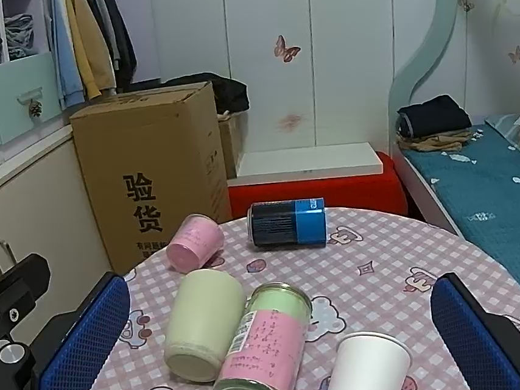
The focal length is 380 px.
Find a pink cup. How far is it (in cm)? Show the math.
Location: (198, 237)
Opposite edges: (178, 229), (209, 259)
Span in the image = √((209 - 178)² + (259 - 229)²) = 43 px
Actual span ≈ 6.1 cm
Depth = focal length · actual span / span in the image = 380 · 6.1 / 43 = 53.9 cm
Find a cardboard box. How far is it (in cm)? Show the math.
Location: (235, 122)
Opposite edges: (232, 113), (239, 166)
Span in the image = √((239 - 232)² + (166 - 113)²) = 53 px
Actual span ≈ 23.9 cm
Depth = focal length · actual span / span in the image = 380 · 23.9 / 53 = 171.4 cm
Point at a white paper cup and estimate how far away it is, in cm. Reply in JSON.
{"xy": [370, 370], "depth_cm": 27.0}
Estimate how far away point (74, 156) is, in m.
1.17
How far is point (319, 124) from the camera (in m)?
1.86
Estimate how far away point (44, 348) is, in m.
0.07
